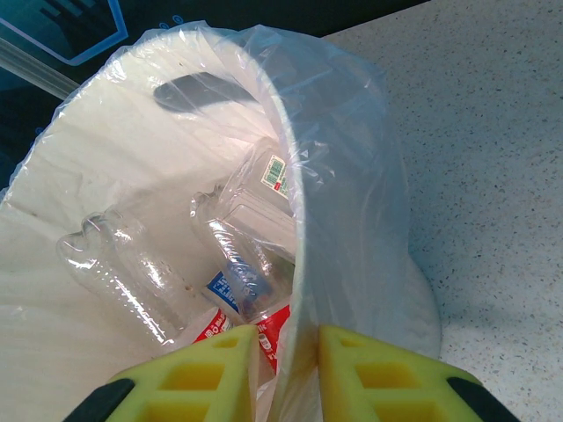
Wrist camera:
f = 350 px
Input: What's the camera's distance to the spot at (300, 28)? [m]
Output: 0.547 meters
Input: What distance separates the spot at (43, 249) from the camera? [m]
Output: 0.252 meters
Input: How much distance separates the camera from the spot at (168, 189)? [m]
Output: 0.281 meters
